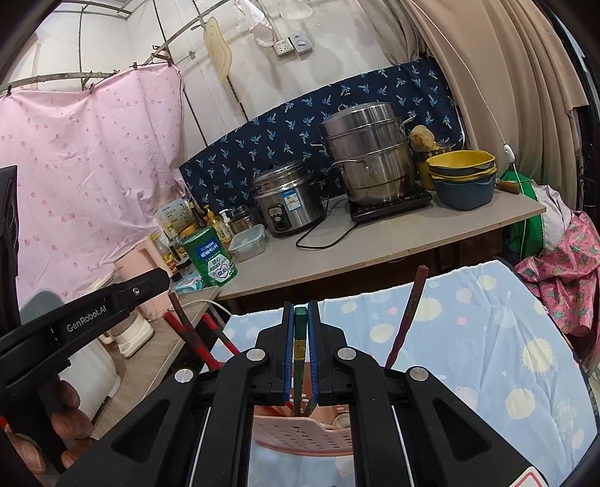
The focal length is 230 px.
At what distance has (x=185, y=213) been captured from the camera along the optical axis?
1.14 meters

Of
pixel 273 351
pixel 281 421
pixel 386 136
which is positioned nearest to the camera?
pixel 273 351

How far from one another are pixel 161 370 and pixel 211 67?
4.614 ft

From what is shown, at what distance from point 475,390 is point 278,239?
0.82 m

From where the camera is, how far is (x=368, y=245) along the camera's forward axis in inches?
24.25

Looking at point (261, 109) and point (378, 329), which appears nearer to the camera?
point (378, 329)

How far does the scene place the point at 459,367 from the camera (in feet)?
0.81

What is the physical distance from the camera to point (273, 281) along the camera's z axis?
64.3cm

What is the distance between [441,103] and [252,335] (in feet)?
3.59

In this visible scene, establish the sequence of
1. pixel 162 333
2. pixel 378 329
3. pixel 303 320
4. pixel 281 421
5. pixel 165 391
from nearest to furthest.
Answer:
pixel 165 391 < pixel 303 320 < pixel 281 421 < pixel 378 329 < pixel 162 333

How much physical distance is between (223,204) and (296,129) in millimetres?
576

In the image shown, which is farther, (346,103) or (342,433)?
(346,103)

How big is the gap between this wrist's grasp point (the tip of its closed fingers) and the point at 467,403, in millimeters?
272

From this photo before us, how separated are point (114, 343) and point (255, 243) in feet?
2.18

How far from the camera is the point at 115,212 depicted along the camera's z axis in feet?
2.35

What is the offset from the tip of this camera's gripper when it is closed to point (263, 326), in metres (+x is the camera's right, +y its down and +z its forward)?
(-0.086, 0.132, 0.371)

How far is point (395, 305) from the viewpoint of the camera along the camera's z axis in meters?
0.42

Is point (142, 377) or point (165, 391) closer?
point (165, 391)

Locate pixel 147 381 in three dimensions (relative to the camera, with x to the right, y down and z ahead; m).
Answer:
(-0.349, 0.294, 0.378)

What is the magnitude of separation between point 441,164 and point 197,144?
1235mm

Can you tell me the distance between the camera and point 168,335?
530mm

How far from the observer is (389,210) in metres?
0.70

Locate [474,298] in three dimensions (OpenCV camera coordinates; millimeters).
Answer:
(318, 86, 335)

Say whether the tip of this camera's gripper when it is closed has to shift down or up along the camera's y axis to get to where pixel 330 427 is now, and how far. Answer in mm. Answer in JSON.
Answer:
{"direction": "down", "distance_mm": 126}

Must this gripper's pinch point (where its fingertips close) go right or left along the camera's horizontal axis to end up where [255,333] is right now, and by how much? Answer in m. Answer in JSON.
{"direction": "left", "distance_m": 0.103}

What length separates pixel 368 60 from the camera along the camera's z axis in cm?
82.6

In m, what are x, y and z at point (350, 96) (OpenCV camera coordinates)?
(0.215, -0.684, 0.841)
